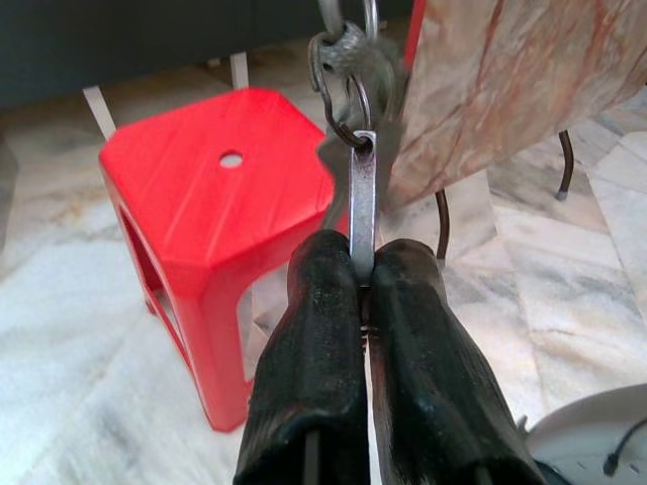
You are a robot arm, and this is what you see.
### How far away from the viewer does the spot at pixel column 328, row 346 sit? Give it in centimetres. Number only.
6.2

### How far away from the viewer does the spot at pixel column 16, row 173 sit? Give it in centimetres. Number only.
109.3

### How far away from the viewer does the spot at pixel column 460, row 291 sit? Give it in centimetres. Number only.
95.3

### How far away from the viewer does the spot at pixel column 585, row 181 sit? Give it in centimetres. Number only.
122.6

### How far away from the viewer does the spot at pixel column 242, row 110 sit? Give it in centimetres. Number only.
58.5

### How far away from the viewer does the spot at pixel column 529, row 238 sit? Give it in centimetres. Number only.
107.1

